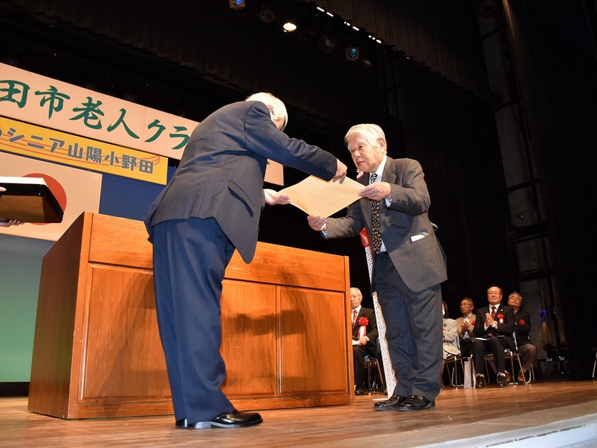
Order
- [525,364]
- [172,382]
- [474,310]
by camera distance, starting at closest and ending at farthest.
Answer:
[172,382] < [525,364] < [474,310]

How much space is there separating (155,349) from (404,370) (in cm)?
109

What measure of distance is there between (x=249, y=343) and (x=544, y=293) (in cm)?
762

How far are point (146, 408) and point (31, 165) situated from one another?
3687 mm

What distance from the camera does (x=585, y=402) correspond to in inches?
68.7

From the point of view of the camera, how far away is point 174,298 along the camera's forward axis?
1.58 m

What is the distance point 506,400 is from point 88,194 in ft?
14.4

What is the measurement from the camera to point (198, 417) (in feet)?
4.96

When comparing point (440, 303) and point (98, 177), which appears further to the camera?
point (98, 177)

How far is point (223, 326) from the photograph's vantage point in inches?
96.5

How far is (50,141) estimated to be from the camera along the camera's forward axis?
5.22 meters

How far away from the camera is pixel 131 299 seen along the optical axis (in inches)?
89.3

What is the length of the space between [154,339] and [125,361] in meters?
0.16

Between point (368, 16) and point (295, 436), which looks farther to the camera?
point (368, 16)

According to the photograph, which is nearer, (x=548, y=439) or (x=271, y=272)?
(x=548, y=439)

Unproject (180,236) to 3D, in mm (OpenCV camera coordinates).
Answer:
(-362, 40, 1615)

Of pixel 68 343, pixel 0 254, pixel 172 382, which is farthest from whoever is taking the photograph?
pixel 0 254

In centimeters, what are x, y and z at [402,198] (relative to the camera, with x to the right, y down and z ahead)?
(42, -10, 213)

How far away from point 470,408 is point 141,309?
142 cm

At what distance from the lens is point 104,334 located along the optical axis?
7.09 ft

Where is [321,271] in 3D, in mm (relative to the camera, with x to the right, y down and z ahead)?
(128, 263, 2903)

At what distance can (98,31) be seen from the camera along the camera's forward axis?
16.7 ft

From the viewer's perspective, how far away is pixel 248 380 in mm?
2460
